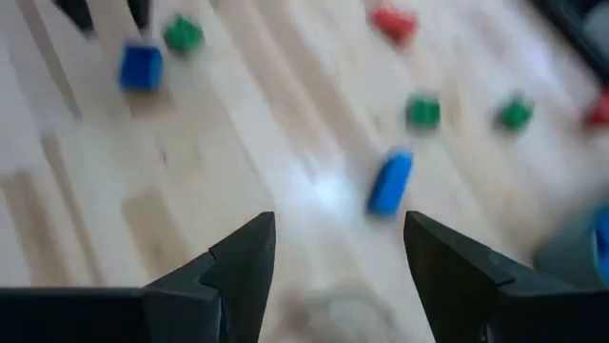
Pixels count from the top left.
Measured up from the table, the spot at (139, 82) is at 0.02 m.
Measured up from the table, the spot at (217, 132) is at 0.00 m.
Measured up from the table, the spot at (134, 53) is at 0.02 m.
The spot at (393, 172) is 0.03 m above the table.
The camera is 0.31 m above the table.
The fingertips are 0.20 m off the table.
